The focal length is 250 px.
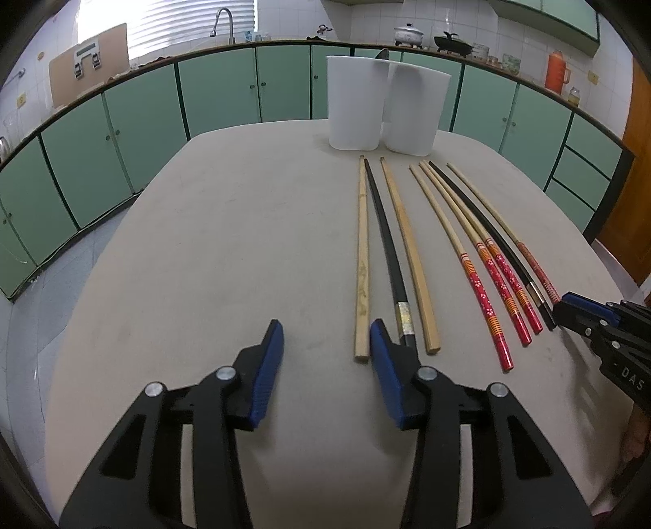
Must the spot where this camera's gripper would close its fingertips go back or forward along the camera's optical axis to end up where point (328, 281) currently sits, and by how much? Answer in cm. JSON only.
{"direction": "forward", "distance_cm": 2.1}

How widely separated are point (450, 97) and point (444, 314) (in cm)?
171.3

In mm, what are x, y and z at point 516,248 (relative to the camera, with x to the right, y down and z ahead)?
(172, -17, 179)

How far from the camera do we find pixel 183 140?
116.4cm

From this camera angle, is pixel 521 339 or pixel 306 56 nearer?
pixel 521 339

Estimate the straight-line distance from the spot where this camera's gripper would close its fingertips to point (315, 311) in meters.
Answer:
0.01

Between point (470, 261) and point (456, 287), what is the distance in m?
0.03

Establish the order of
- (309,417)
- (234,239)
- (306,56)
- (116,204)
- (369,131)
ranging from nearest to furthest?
(309,417), (234,239), (369,131), (116,204), (306,56)

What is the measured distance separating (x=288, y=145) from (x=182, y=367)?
11.54 inches

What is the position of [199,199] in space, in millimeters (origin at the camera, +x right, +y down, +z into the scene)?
(-125, -66, 216)

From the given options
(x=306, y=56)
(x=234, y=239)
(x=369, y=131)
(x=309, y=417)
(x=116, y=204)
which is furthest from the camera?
(x=306, y=56)

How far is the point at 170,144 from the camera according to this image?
1120mm

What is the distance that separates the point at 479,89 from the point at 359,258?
5.381 feet

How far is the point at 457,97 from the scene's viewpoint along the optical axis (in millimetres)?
1164

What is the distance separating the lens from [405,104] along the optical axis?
244 mm

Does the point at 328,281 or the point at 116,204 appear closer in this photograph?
the point at 328,281

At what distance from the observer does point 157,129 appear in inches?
39.45

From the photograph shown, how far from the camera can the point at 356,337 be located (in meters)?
0.12

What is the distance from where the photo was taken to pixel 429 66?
1151 millimetres

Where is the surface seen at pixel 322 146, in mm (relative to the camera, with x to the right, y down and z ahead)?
(-6, -159, 303)

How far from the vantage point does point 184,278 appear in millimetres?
150

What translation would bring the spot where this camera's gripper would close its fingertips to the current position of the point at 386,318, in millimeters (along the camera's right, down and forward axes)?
(33, -6, 3)

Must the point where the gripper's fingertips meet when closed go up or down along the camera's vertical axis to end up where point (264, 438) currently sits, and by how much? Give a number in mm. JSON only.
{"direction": "down", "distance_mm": 41}

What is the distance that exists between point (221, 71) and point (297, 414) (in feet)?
5.32

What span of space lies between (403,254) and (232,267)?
116 mm

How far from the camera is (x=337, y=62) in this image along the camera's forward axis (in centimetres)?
20.5

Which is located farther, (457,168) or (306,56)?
(306,56)
